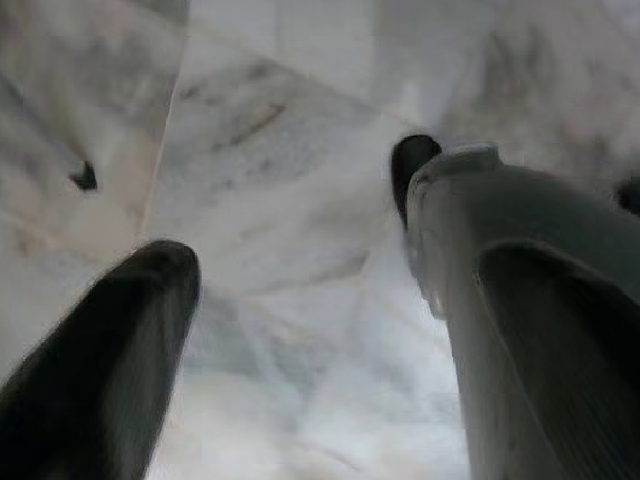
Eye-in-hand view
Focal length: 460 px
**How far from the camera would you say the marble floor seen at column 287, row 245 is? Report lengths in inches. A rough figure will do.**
24 in

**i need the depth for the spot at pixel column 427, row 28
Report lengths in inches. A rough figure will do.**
22 in

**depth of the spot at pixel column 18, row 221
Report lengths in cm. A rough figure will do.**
63 cm

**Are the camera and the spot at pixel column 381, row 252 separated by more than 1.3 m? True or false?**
false

